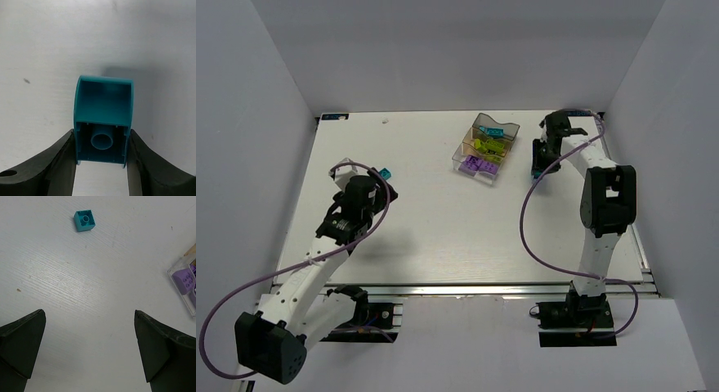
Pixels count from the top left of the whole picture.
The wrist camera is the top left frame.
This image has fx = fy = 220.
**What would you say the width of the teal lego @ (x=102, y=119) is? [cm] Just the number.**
3.3

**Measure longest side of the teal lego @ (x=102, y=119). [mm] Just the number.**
54

